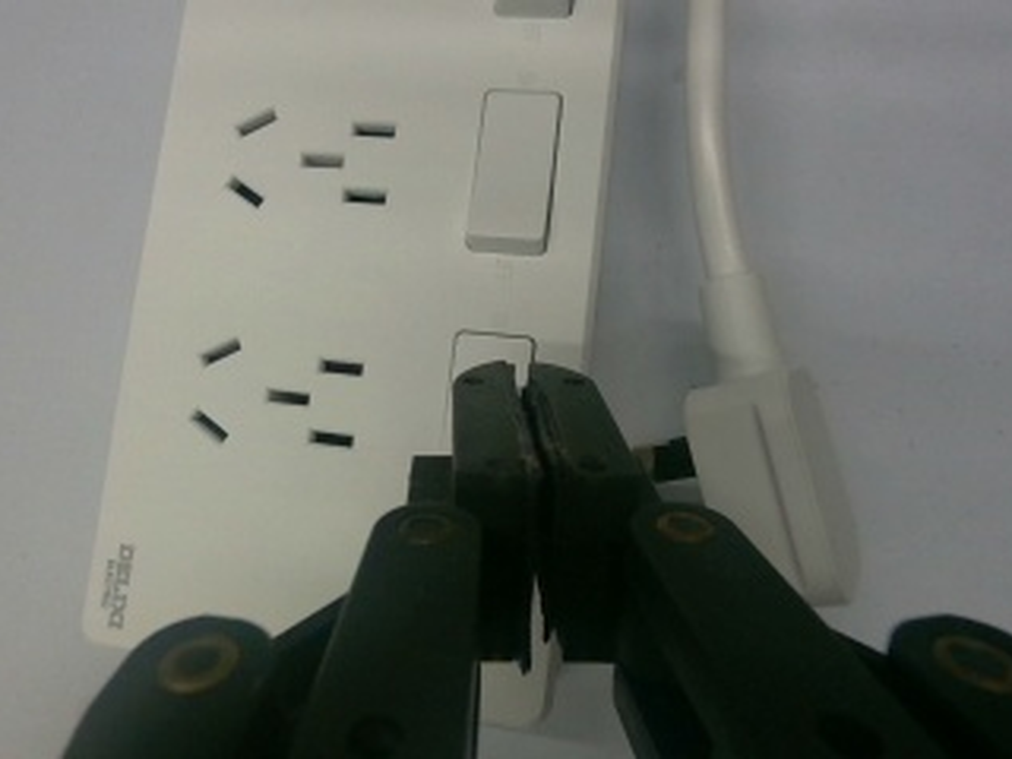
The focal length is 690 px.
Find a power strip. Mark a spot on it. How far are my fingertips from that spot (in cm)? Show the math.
Where the fingertips would meet: pixel (511, 418), depth ≈ 11.2 cm
Power strip: pixel (371, 251), depth ≈ 12.3 cm
Forward = object depth - fingertip depth = 12.3 - 11.2 = 1.1 cm
Right of the fingertips ≈ -2.4 cm
Down from the fingertips ≈ -2.9 cm
Total distance = √(forward² + right² + down²) = √(1.1² + (-2.4)² + (-2.9)²) = 3.9 cm
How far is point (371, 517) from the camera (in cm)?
11.7
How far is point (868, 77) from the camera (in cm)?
13.8
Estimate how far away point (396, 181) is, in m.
0.123
